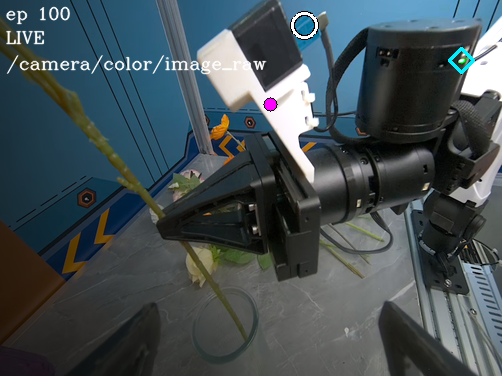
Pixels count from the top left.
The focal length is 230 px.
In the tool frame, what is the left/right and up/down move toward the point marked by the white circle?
right 0.019 metres; up 0.105 metres
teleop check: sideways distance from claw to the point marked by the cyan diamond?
right 0.105 metres
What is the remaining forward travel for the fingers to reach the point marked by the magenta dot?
0.064 metres
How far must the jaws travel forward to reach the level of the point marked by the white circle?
0.076 metres
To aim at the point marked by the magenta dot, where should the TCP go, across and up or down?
right 0.002 metres; up 0.070 metres
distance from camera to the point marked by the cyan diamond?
0.121 metres
